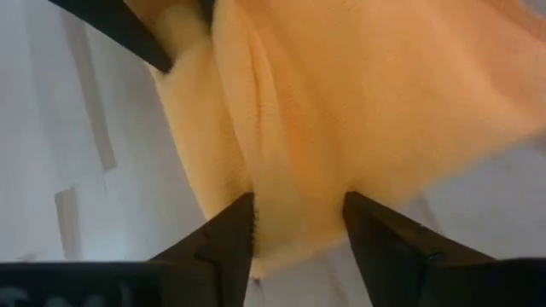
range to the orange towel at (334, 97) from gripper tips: 47 millimeters
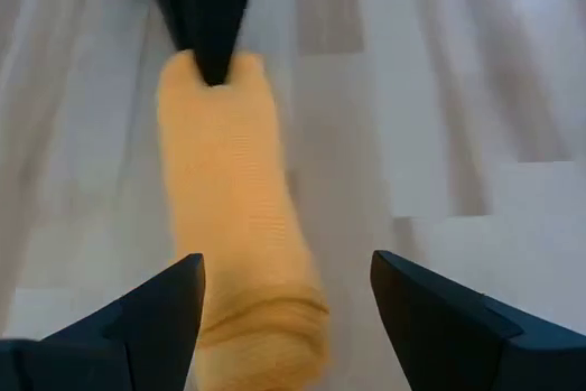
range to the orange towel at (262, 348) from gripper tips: 39 millimeters
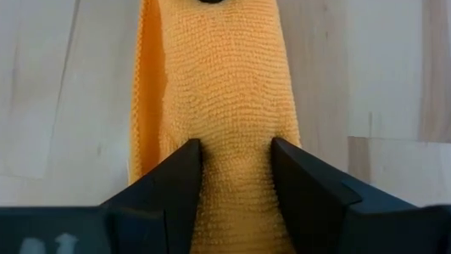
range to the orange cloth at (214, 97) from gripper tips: 26 millimeters
